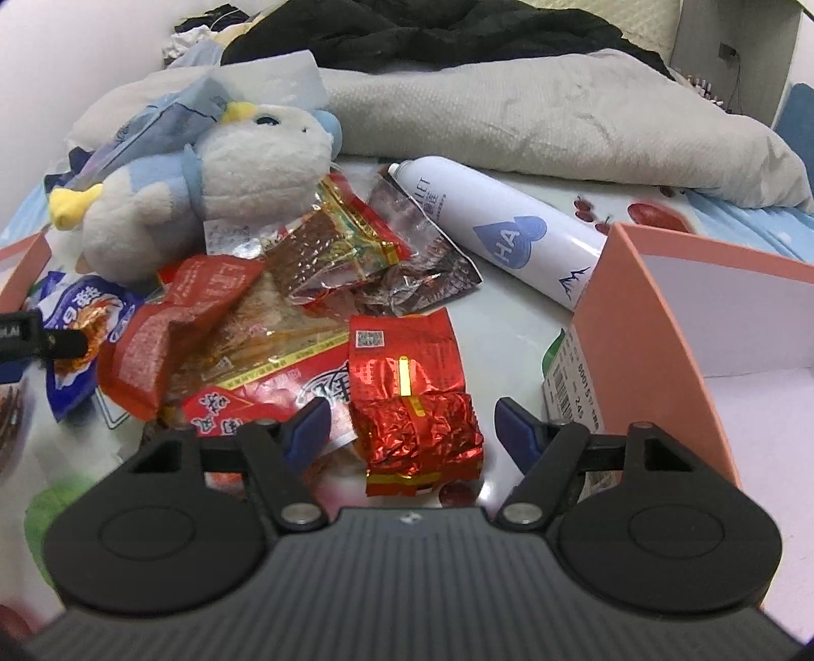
> Between the fuzzy plush toy and the creased red foil packet @ (411, 407), which would max() with key set to pixel x return, the creased red foil packet @ (411, 407) or the fuzzy plush toy?
(1) the creased red foil packet (2) the fuzzy plush toy
1
> After a horizontal mirror of the image, is the fuzzy plush toy found to the left or right of the creased red foil packet @ (411, 407)?
(1) right (2) left
1
> Relative to the creased red foil packet @ (411, 407), does the fuzzy plush toy belong to the foreground or the background of the shot?
(1) the background (2) the foreground
1
> Would `dist(the creased red foil packet @ (411, 407)) < dist(the fuzzy plush toy)` evaluate to true, with dist measured from the camera?
(1) yes (2) no
1
